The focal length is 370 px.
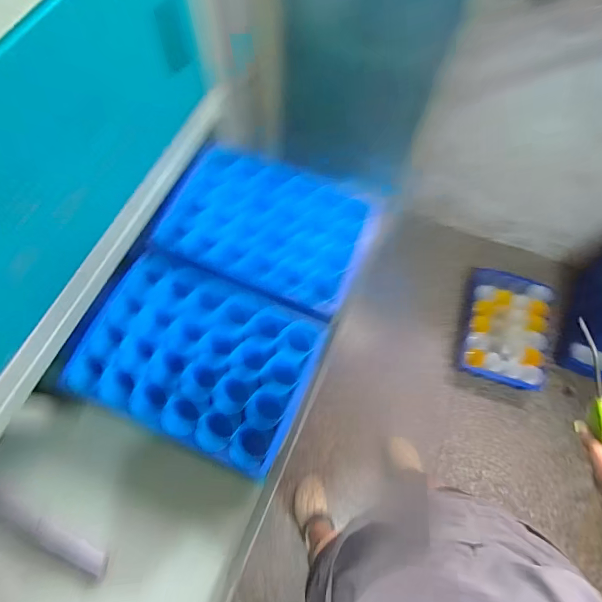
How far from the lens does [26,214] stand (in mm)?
494

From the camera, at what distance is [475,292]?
135.8 centimetres

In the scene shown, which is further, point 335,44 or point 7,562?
point 335,44

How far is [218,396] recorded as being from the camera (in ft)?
2.10

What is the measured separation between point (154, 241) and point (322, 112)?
0.72m

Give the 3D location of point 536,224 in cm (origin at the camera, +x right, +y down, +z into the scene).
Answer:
(88.9, -29.0, 139.6)

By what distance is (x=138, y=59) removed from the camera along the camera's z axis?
1.907ft

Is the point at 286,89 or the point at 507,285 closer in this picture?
the point at 286,89

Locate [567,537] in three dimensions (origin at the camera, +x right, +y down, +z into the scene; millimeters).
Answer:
(841, 747, 1169)

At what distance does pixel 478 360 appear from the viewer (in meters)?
1.28

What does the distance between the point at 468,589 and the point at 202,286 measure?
58.9cm

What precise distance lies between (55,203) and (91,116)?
140 millimetres

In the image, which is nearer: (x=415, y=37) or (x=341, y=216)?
(x=341, y=216)

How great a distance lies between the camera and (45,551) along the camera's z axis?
743 millimetres

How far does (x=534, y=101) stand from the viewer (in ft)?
3.93

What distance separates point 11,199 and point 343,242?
0.53m

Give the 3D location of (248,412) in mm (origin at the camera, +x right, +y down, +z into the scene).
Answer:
(-89, 189, 631)

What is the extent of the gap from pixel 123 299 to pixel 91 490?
17.55 inches

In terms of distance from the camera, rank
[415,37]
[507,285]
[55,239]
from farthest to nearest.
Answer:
[507,285], [415,37], [55,239]

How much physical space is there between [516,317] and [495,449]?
1.512ft

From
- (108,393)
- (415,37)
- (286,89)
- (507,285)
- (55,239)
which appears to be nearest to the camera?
(55,239)

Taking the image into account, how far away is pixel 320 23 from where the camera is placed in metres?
0.96

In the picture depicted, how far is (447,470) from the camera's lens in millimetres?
1274
